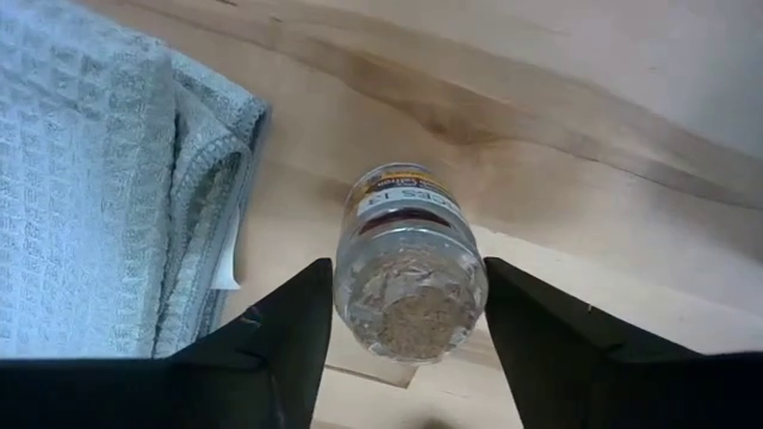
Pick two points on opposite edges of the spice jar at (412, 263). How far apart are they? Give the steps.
Actual span ≈ 3.6 cm
Opposite edges: (336, 263), (482, 263)
Span in the image = 482 - 336 = 146 px
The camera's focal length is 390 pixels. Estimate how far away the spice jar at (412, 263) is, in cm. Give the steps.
Depth = focal length × actual span / span in the image = 390 × 3.6 / 146 = 9.6 cm
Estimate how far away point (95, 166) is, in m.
0.108
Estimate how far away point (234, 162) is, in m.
0.121
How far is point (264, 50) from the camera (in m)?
0.124
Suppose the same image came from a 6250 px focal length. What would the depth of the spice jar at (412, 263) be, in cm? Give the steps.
Depth = focal length × actual span / span in the image = 6250 × 3.6 / 146 = 154.1 cm
